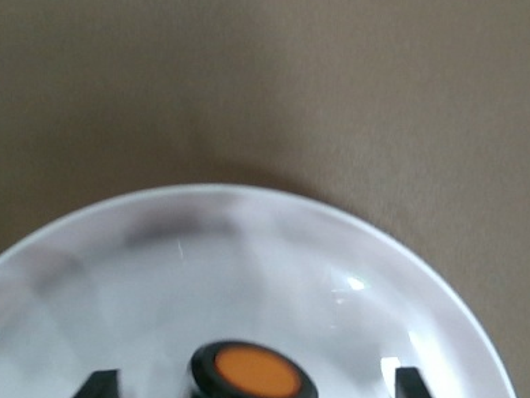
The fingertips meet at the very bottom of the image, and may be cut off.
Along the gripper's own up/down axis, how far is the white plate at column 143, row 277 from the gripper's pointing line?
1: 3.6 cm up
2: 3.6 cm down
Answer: 1
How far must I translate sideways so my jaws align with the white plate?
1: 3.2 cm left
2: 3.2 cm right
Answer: 1
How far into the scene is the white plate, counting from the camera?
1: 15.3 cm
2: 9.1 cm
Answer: 1
